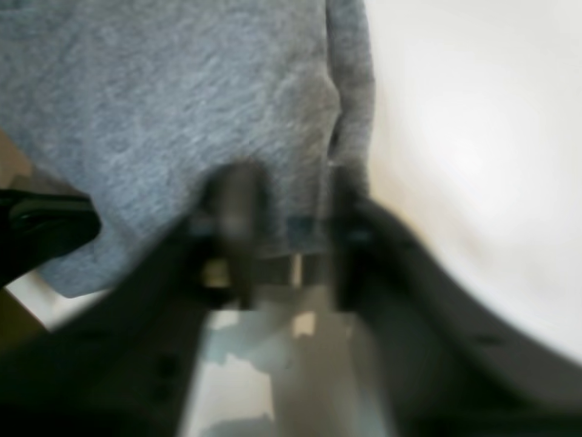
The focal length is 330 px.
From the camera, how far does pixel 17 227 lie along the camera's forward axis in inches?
6.68

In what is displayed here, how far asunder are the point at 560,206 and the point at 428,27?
94 mm

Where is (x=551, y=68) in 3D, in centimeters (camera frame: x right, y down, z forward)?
(10.5, -6.0, 13.3)

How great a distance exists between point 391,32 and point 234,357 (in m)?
0.185

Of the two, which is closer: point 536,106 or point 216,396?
point 536,106

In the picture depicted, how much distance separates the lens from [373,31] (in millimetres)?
153

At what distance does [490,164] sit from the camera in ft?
0.469

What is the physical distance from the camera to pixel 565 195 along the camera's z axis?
0.445 feet

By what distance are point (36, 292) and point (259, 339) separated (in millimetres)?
178

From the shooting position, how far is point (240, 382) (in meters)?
0.189

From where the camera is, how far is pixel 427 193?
15.2 centimetres

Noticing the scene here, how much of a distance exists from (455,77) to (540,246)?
8.0 centimetres

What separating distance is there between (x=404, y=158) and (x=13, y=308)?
29.7 centimetres

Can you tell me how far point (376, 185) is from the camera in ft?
0.518

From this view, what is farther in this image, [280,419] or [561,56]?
[280,419]

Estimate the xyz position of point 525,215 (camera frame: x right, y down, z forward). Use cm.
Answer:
(9.9, -0.1, 14.1)

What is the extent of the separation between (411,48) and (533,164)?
0.236 ft

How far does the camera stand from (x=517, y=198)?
14.1 centimetres

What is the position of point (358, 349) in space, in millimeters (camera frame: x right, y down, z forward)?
(34, 65, 165)

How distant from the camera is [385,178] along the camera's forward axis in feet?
0.513
